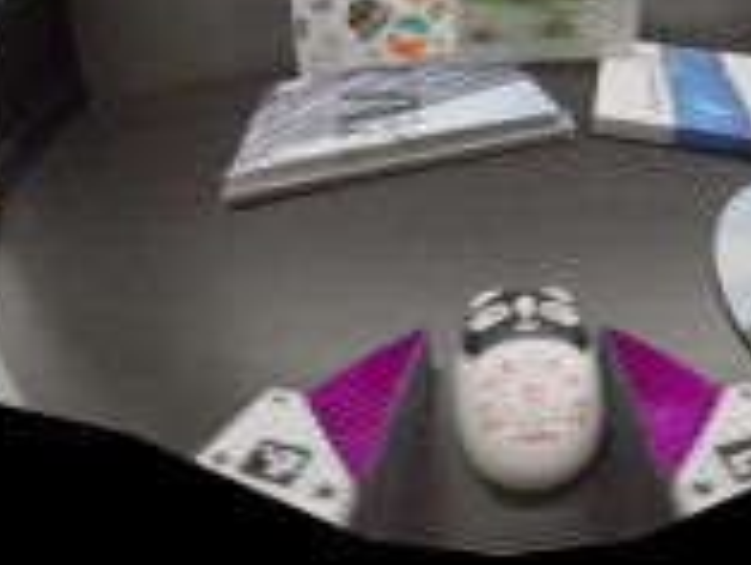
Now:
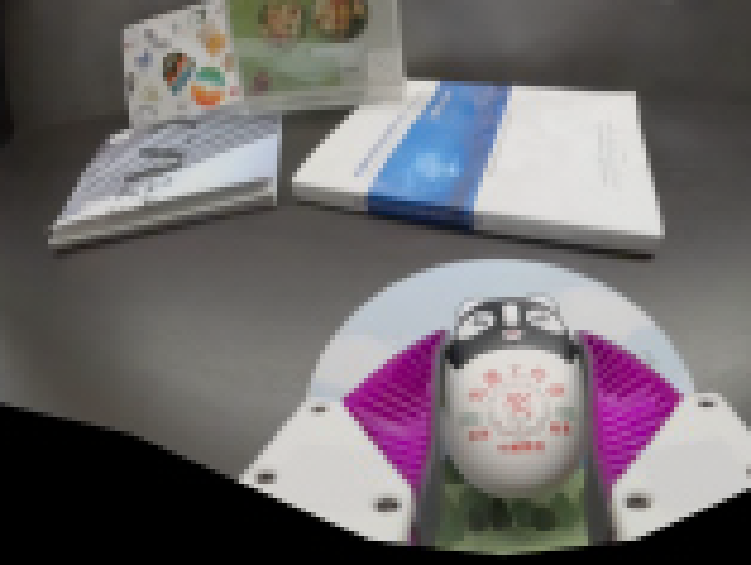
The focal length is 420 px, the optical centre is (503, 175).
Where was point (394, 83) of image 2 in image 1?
[627, 41]
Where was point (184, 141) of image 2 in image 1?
[403, 85]
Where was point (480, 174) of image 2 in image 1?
[750, 115]
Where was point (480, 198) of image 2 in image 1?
out of view
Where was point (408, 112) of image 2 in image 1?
[652, 66]
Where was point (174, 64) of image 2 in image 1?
[364, 10]
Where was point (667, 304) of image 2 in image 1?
out of view
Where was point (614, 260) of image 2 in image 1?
out of view
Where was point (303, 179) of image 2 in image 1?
[605, 113]
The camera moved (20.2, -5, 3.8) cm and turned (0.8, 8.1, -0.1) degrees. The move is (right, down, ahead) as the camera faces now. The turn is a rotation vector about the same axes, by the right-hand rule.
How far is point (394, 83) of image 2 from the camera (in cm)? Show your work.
In image 1: (627, 41)
Lens distortion: too large to triangulate
Depth by eye ≈ 44.6 cm
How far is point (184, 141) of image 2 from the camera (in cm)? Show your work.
In image 1: (403, 85)
Lens distortion: too large to triangulate
Depth by eye ≈ 37.4 cm
